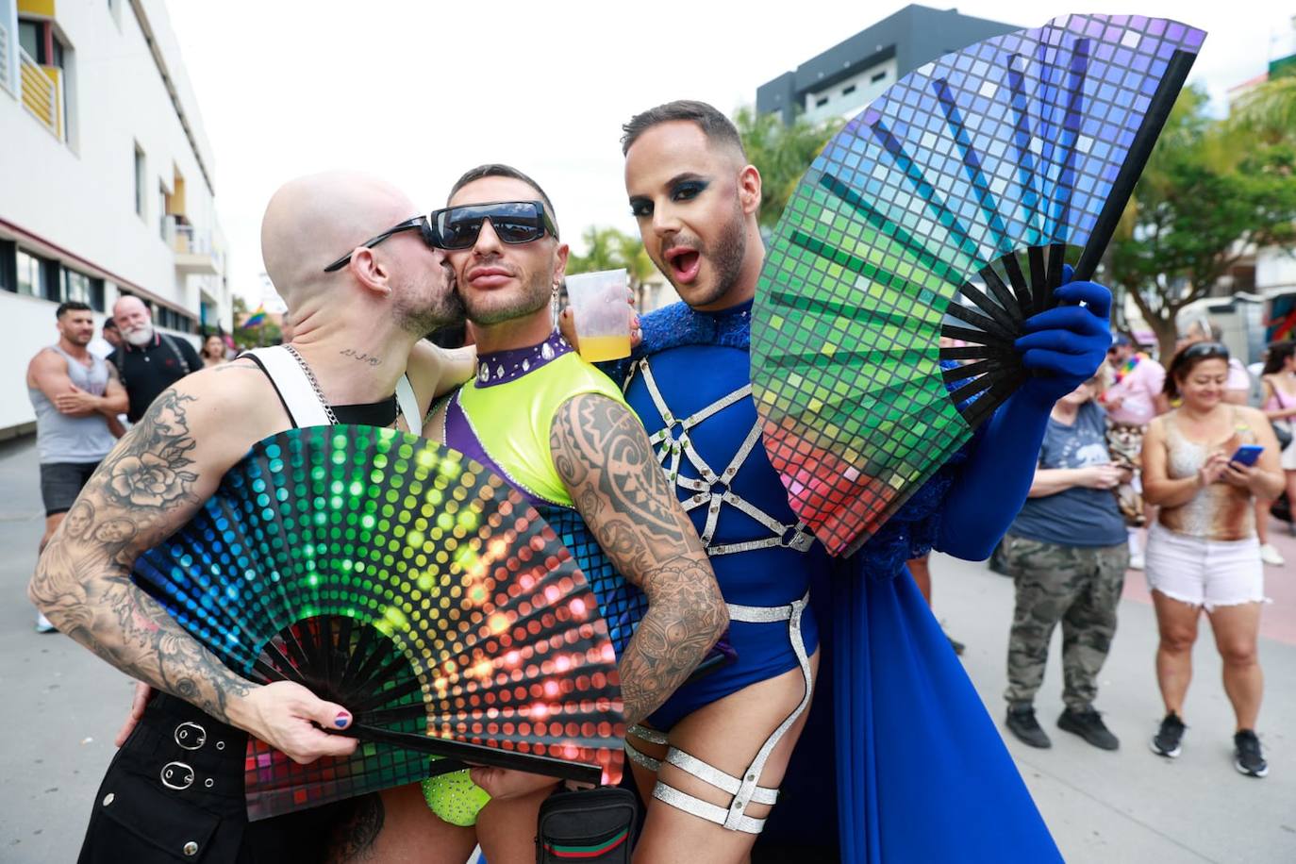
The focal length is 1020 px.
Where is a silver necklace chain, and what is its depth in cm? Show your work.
Pixel: (312, 382)
Endpoints: (290, 342), (336, 425)
Apparent span = √((336 - 290)² + (425 - 342)²) = 95 px
Actual span ≈ 10.6 cm
Distance from the camera = focal length · actual span / apparent span = 1020 · 10.6 / 95 = 113.8 cm
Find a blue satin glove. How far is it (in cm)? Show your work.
Pixel: (1066, 340)
Endpoints: (1035, 402), (1095, 283)
Apparent span = √((1095 - 1035)² + (402 - 283)²) = 133 px
Actual span ≈ 13.5 cm
Distance from the camera = focal length · actual span / apparent span = 1020 · 13.5 / 133 = 103.5 cm
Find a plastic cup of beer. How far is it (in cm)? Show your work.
Pixel: (600, 314)
Endpoints: (596, 273), (606, 359)
Apparent span = √((606 - 596)² + (359 - 273)²) = 87 px
Actual span ≈ 11.0 cm
Distance from the camera = focal length · actual span / apparent span = 1020 · 11.0 / 87 = 129.0 cm
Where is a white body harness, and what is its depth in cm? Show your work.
Pixel: (792, 614)
Endpoints: (714, 405), (734, 828)
Apparent span = √((734 - 714)² + (828 - 405)²) = 423 px
Actual span ≈ 53.7 cm
Distance from the camera = focal length · actual span / apparent span = 1020 · 53.7 / 423 = 129.5 cm
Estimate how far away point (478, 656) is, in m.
1.00
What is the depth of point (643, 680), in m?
1.08
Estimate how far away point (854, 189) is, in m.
1.04
